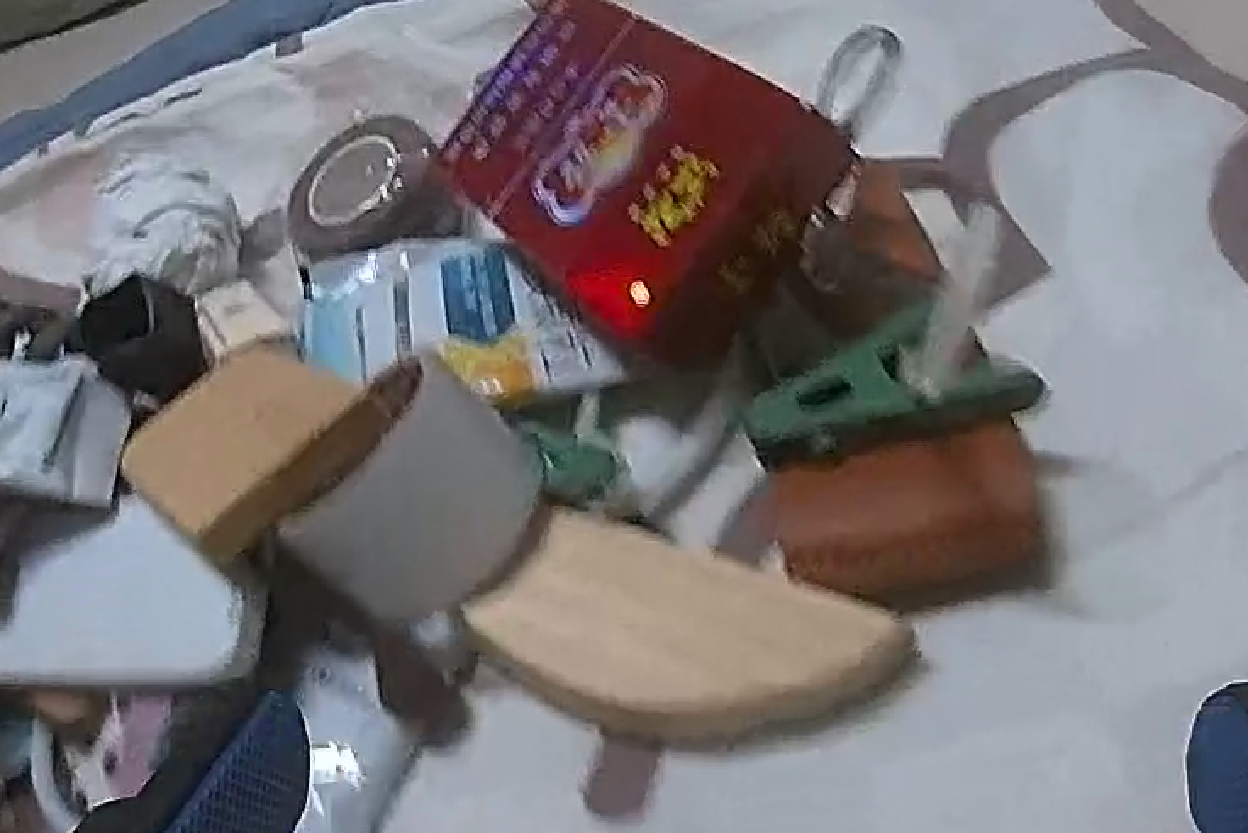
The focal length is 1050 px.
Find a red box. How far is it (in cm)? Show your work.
Position in the image: (655, 175)
Endpoints: (553, 286), (719, 57)
Size in the image = sqrt((719 - 553)^2 + (286 - 57)^2) = 283 px
Actual size ≈ 5.5 cm
Depth = focal length * actual size / size in the image = 1050 * 5.5 / 283 = 20.4 cm
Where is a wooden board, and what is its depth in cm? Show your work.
Position in the image: (645, 635)
Endpoints: (499, 587), (847, 703)
Size in the image = sqrt((847 - 499)^2 + (703 - 587)^2) = 367 px
Actual size ≈ 6.1 cm
Depth = focal length * actual size / size in the image = 1050 * 6.1 / 367 = 17.5 cm
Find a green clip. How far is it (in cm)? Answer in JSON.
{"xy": [843, 406], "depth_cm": 18.1}
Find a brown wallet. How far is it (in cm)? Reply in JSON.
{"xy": [909, 521], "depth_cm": 17.2}
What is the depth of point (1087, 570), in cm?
17.2
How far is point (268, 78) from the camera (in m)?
0.317
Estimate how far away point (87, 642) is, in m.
0.169
